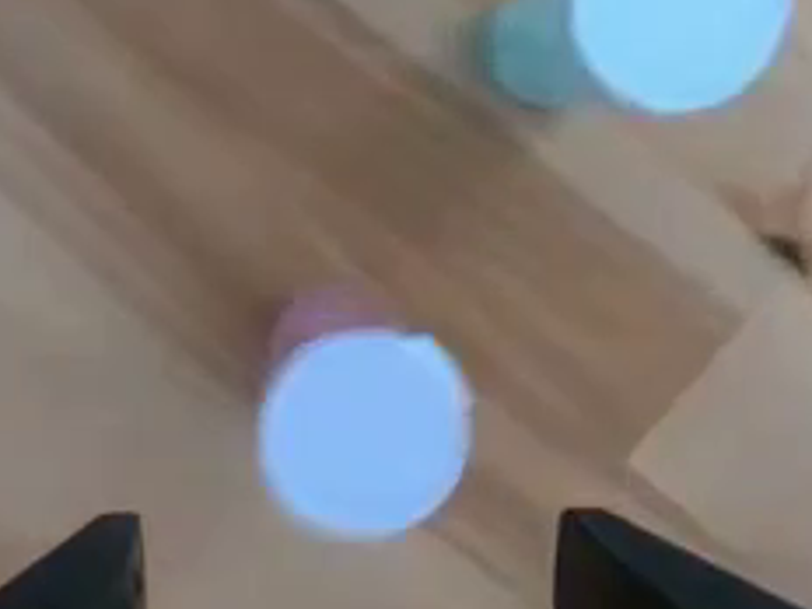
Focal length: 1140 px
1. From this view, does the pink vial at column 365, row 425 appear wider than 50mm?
no
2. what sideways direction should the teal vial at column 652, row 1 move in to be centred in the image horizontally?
left
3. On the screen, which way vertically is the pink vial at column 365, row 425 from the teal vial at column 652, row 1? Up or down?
down
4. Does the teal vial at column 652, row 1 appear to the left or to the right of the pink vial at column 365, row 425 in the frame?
right
